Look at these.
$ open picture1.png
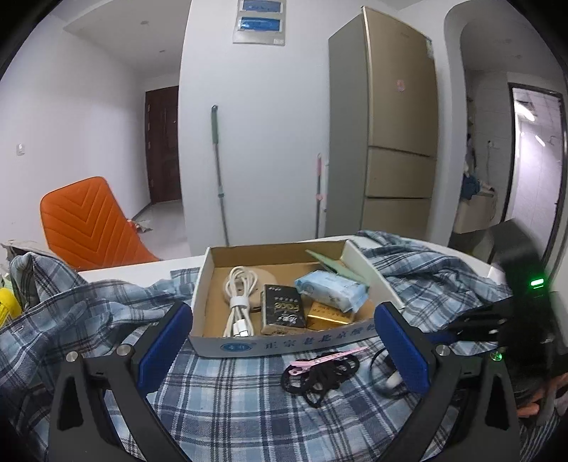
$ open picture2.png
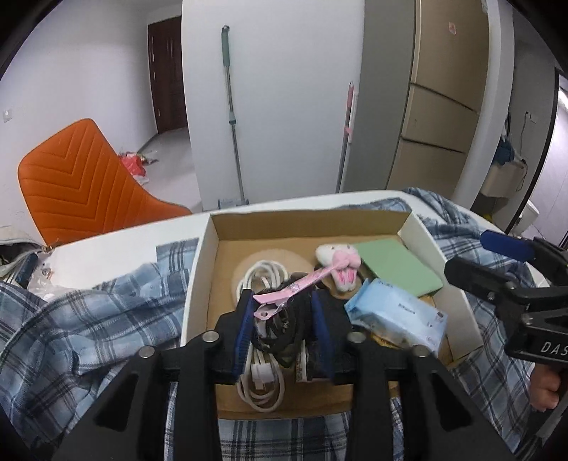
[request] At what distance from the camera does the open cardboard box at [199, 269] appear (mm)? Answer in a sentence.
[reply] The distance between the lens and the open cardboard box at [199, 269] is 173 mm.
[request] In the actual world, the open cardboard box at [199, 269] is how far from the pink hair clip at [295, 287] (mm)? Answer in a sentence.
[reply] The direct distance between the open cardboard box at [199, 269] and the pink hair clip at [295, 287] works out to 92 mm.
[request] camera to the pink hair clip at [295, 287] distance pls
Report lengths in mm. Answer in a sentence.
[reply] The camera is separated from the pink hair clip at [295, 287] by 124 mm.
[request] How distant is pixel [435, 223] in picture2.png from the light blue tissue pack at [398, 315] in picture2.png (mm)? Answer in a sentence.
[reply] The actual distance between the light blue tissue pack at [398, 315] in picture2.png and pixel [435, 223] in picture2.png is close to 242 mm.
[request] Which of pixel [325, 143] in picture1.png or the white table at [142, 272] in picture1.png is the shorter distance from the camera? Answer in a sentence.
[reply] The nearer to the camera, of pixel [325, 143] in picture1.png and the white table at [142, 272] in picture1.png, is the white table at [142, 272] in picture1.png.
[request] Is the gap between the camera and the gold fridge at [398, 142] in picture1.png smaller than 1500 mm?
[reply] Yes
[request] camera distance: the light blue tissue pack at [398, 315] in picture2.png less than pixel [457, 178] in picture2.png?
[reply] Yes
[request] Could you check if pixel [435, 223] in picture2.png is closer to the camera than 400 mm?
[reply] Yes
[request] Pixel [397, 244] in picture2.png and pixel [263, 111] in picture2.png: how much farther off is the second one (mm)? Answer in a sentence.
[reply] Seen from the camera, pixel [263, 111] in picture2.png lies further off than pixel [397, 244] in picture2.png by about 784 mm.
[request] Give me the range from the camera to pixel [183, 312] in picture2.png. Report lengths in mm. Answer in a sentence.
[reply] The range from the camera to pixel [183, 312] in picture2.png is 170 mm.
